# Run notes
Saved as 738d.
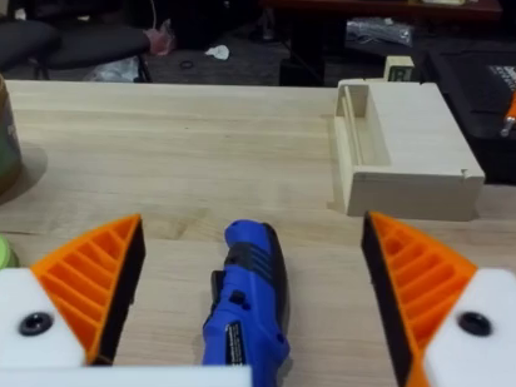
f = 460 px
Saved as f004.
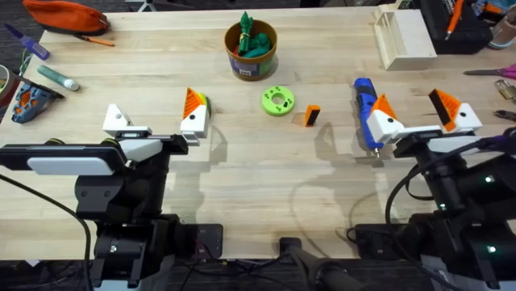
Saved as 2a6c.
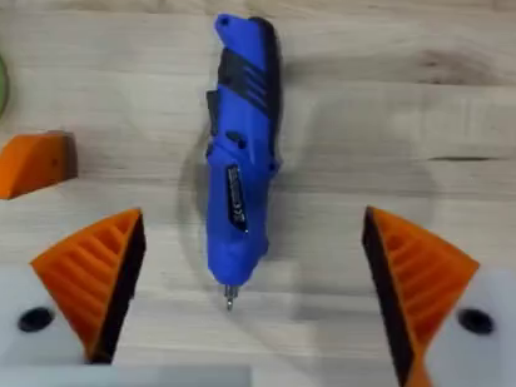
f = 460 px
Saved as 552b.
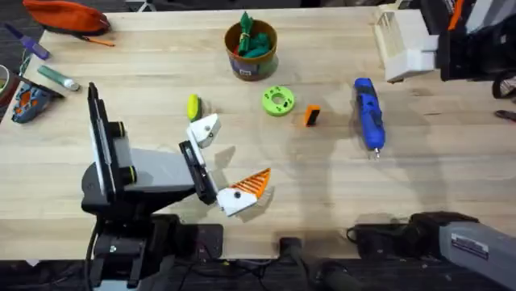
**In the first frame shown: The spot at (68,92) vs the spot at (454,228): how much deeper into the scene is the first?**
Around 0.210 metres, I think.

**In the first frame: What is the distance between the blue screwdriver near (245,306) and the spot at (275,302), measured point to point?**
Best guess: 0.023 metres.

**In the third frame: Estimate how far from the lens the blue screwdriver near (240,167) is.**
The depth is 0.335 metres.

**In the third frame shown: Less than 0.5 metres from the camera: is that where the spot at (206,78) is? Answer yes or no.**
Yes.

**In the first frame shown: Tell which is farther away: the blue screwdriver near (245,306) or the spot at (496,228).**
It's the spot at (496,228).

